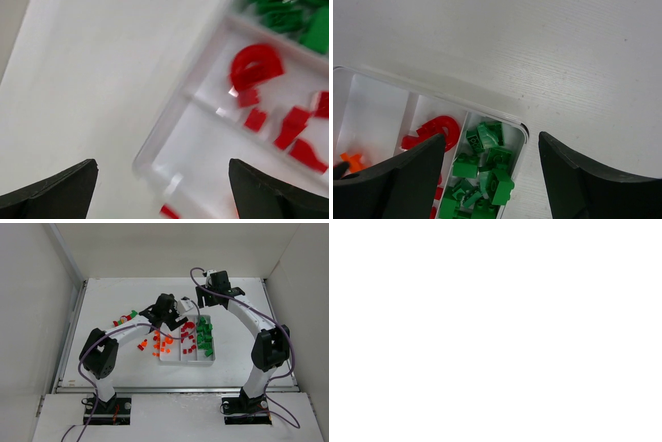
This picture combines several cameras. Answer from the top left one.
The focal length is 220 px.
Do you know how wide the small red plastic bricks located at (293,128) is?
~1.7 cm
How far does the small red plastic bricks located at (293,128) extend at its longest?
~3.9 cm
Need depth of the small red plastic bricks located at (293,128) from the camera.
~19.8 cm
